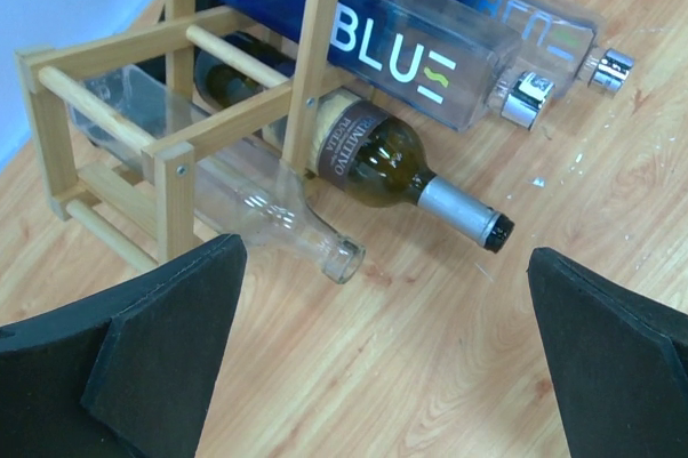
Tell me the name of whichever is farther from the gripper's fingertips, the rack at (53, 69) or the blue bottle at (416, 43). Answer: The rack.
Say the robot moves its gripper 93 mm forward in the direction it's pointing. Would the fingertips end up past where they'd be level with the silver cap at (528, 97)? Answer: No.
If the gripper's fingertips can travel only 500 mm, is the green wine bottle at (366, 158) within reach? Answer: Yes.
In the frame, is the silver cap at (528, 97) right or left of the jaws? Answer: Right.
